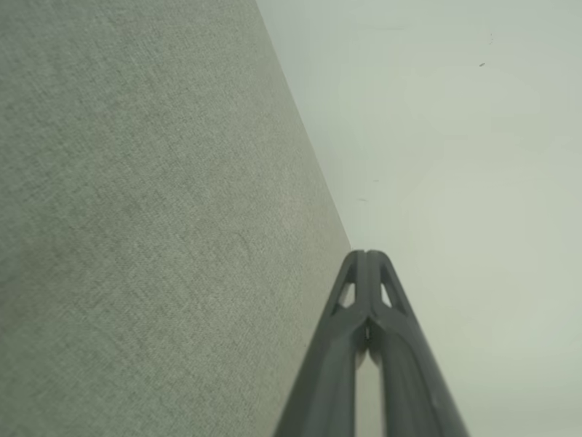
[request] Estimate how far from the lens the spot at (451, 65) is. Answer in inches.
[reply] Somewhere near 20.6 inches.
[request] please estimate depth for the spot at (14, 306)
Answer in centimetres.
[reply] 13.1 centimetres or so.
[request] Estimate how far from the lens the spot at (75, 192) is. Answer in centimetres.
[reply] It's about 15.8 centimetres away.
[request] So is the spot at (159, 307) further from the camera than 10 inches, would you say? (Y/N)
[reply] N.
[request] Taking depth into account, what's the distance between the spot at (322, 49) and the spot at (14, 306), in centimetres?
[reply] My estimate is 53.8 centimetres.
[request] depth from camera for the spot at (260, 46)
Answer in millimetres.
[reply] It's about 389 millimetres away.
